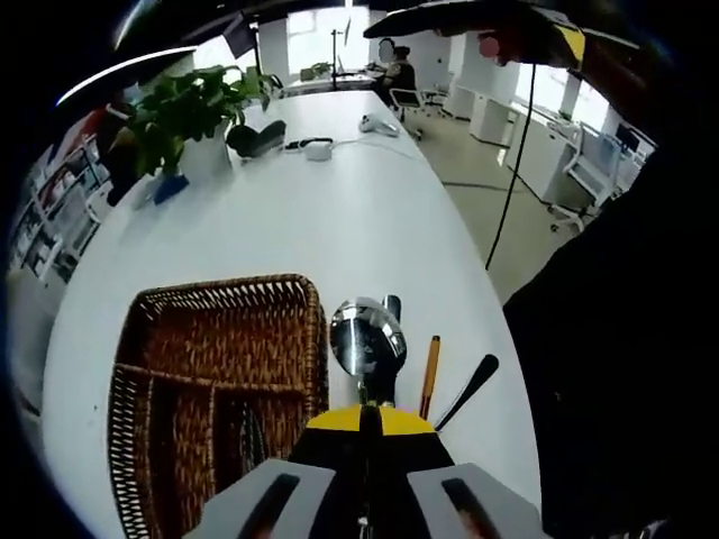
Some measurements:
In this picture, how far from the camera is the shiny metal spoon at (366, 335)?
approximately 14 centimetres
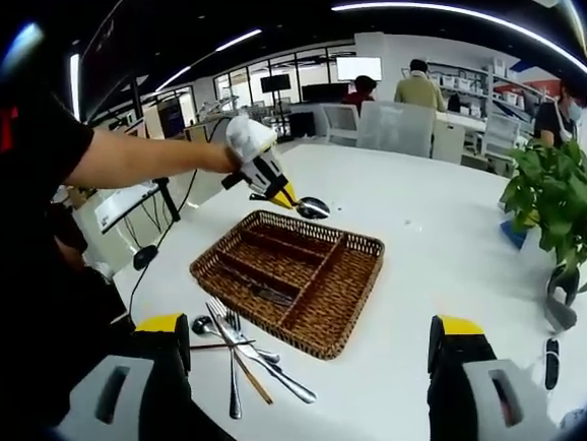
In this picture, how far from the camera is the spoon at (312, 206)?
approximately 41 centimetres
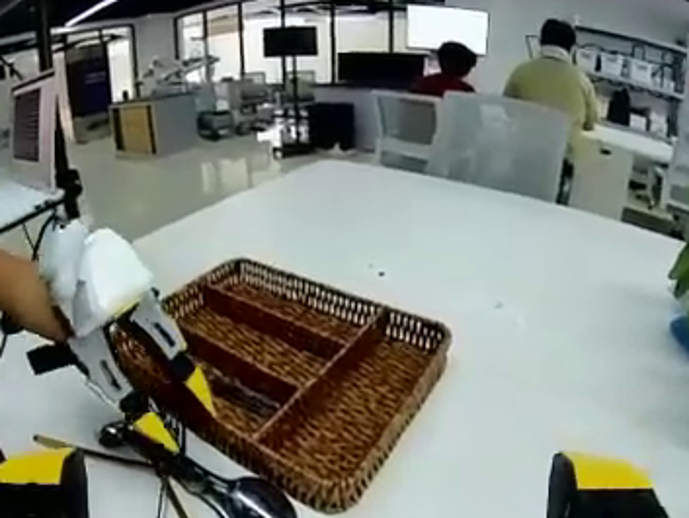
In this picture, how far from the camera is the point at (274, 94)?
approximately 547 centimetres
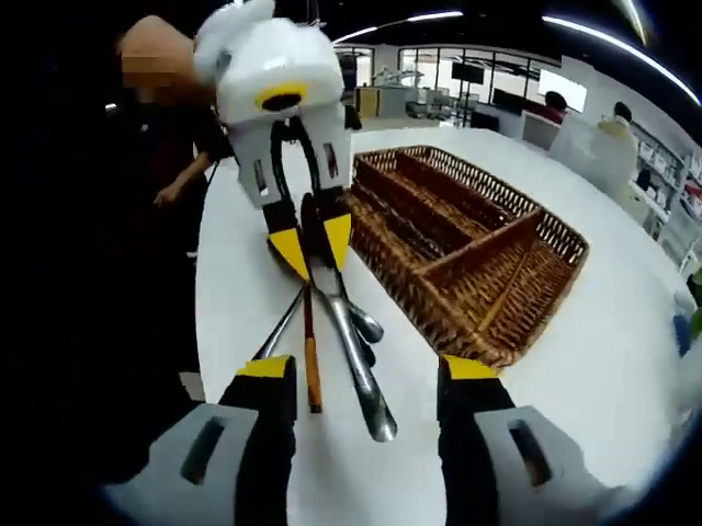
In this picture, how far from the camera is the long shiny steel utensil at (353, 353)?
approximately 16 centimetres
